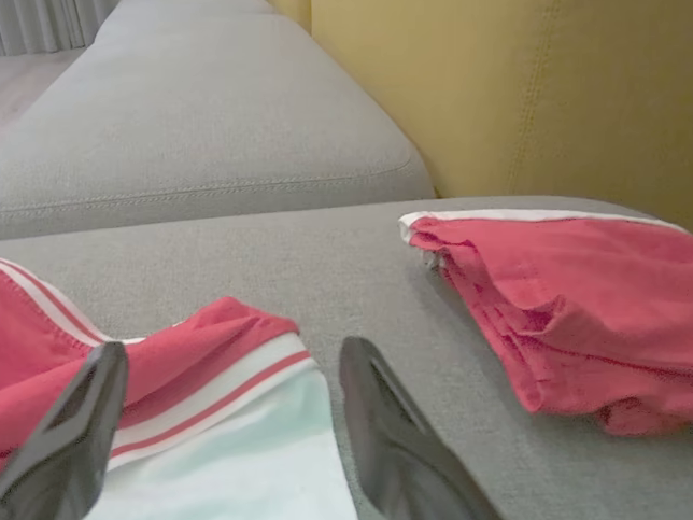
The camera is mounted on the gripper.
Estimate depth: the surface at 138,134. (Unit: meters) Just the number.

0.604

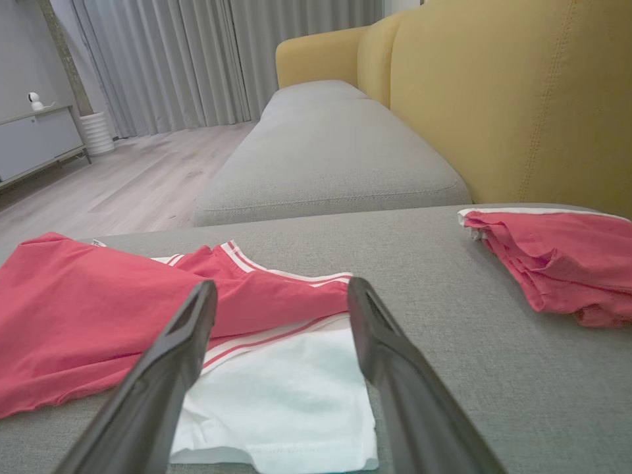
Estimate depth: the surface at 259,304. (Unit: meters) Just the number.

0.238

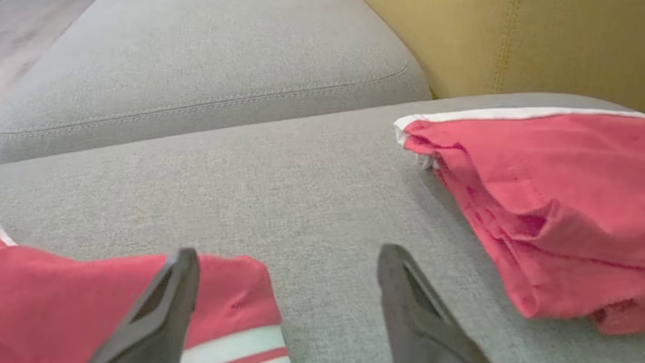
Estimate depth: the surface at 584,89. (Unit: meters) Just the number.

0.523

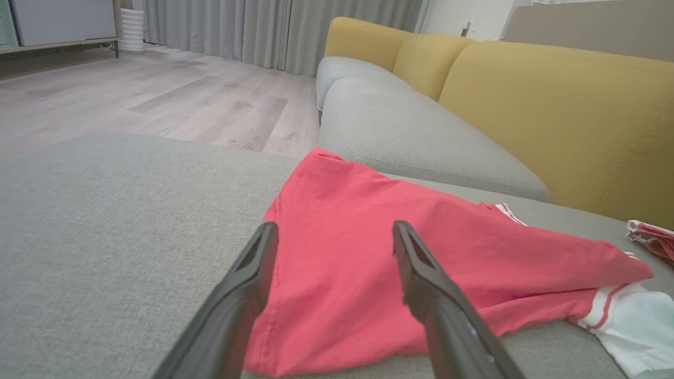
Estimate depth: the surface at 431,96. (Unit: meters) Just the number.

1.732

